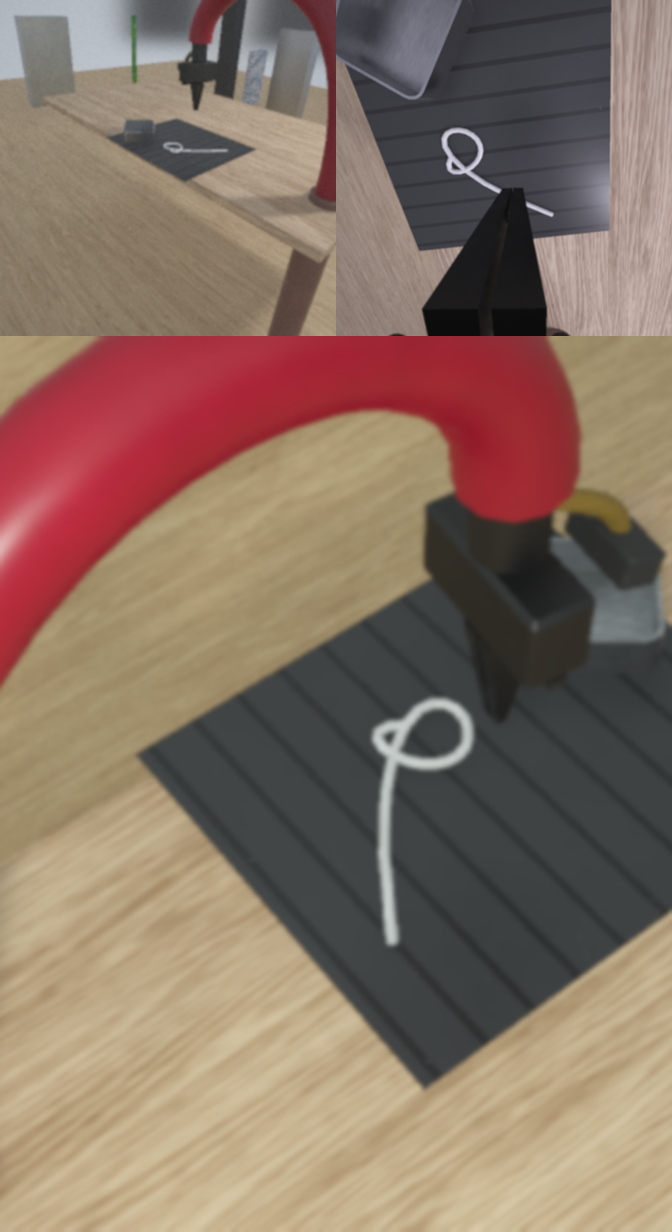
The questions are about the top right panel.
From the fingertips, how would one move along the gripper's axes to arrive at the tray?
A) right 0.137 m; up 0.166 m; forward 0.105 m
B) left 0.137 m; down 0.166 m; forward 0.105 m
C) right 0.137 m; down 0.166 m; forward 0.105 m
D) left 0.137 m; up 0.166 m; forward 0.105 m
D
